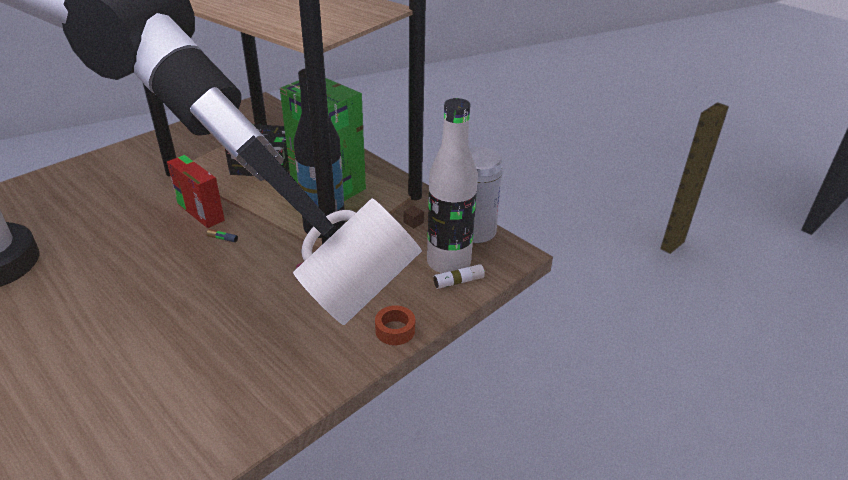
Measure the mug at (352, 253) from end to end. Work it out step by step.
Actual size ≈ 9.5 cm
Edges: (310, 294), (391, 216)
Size in pixels = sqrt((391 - 310)^2 + (294 - 216)^2) = 112 px
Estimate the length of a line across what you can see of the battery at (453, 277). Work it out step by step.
Actual size ≈ 6.8 cm
Edges: (434, 282), (483, 270)
Size in pixels = sqrt((483 - 434)^2 + (282 - 270)^2) = 50 px
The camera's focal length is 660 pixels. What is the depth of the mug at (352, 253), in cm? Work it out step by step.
Distance = focal length * actual size / size in pixels = 660 * 9.5 / 112 = 56.0 cm
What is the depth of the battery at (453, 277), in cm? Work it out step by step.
Distance = focal length * actual size / size in pixels = 660 * 6.8 / 50 = 89.8 cm
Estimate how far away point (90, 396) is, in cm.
70.7
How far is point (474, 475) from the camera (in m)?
1.617
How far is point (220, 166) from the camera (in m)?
1.069
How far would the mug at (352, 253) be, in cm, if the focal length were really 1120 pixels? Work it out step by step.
Distance = focal length * actual size / size in pixels = 1120 * 9.5 / 112 = 95.0 cm
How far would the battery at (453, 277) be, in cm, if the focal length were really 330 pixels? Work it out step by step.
Distance = focal length * actual size / size in pixels = 330 * 6.8 / 50 = 44.9 cm
